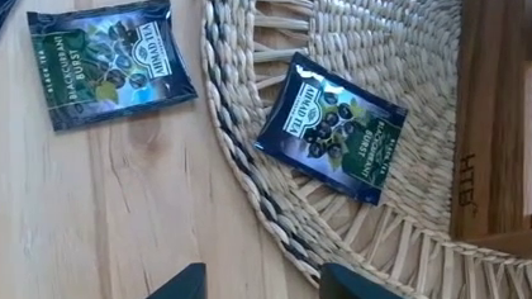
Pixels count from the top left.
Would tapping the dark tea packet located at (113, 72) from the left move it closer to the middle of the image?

yes

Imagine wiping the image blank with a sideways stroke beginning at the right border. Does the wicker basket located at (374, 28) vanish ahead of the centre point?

yes

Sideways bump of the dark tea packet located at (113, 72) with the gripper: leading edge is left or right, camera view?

left

